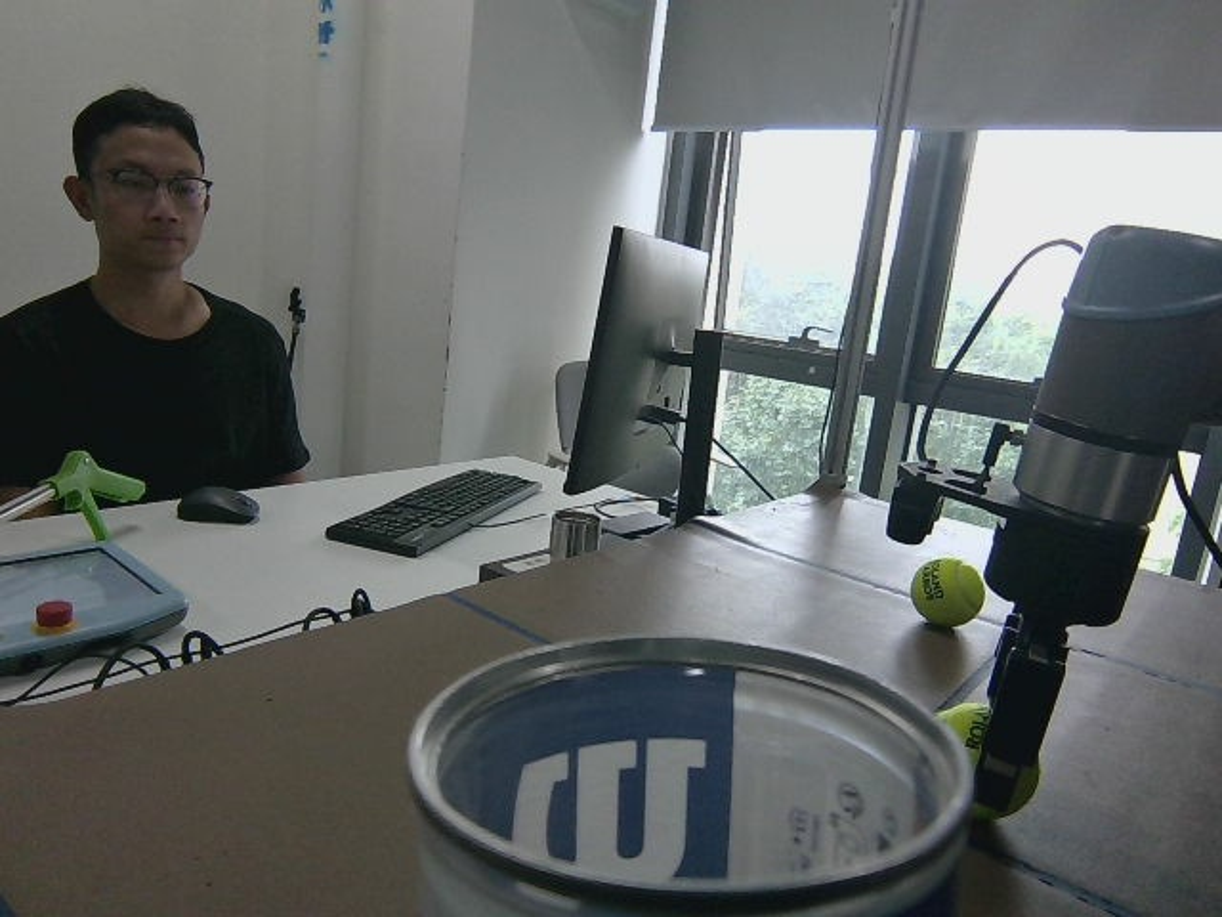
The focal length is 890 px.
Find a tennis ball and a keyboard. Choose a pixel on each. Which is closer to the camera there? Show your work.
Tennis ball: pixel (948, 587), depth: about 83.4 cm
Keyboard: pixel (440, 511), depth: about 135.0 cm
Comparison: 83.4 < 135.0
Closer: tennis ball
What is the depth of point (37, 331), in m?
1.254
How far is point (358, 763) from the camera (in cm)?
52.5
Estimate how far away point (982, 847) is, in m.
0.510
